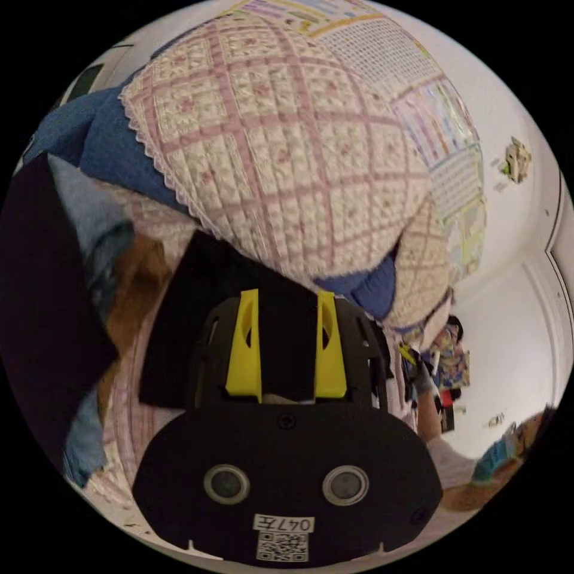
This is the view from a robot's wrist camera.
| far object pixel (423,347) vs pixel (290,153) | pixel (423,347) |
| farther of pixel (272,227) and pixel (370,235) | pixel (370,235) |
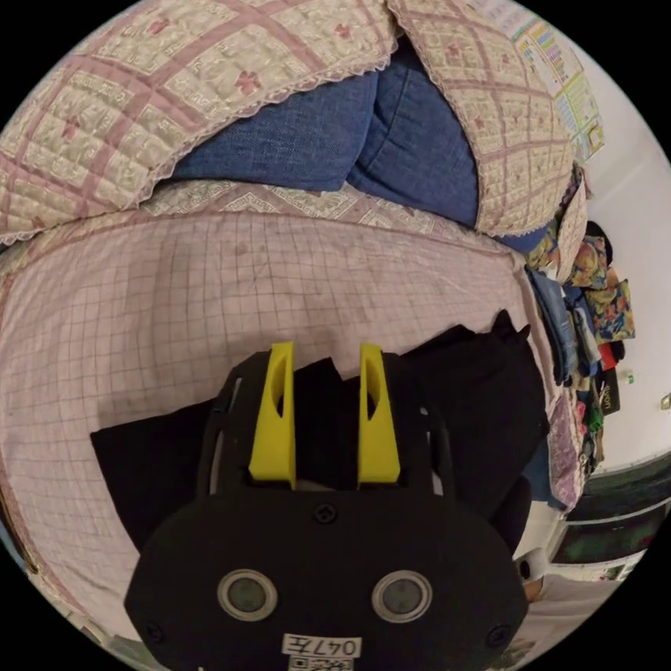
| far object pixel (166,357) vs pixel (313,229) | pixel (313,229) |
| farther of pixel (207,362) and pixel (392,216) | pixel (392,216) |
